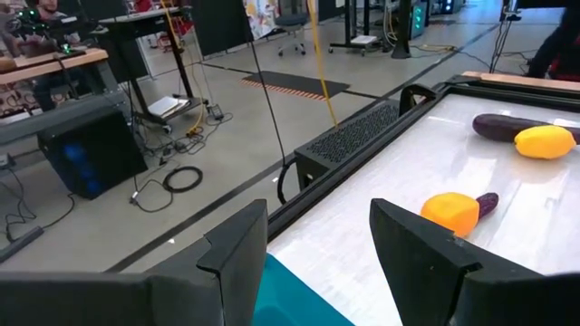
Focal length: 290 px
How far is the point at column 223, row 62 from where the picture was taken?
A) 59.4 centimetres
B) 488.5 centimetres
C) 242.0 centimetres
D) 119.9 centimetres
B) 488.5 centimetres
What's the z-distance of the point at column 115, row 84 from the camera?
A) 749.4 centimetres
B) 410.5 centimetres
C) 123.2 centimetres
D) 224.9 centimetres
D) 224.9 centimetres
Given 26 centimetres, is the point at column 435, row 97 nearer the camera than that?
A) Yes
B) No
B) No
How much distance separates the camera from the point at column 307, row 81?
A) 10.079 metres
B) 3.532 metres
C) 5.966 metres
B) 3.532 metres
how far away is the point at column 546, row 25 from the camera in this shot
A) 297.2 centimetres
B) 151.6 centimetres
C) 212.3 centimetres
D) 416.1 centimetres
D) 416.1 centimetres
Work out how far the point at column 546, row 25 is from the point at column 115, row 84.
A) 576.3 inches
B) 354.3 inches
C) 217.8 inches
C) 217.8 inches
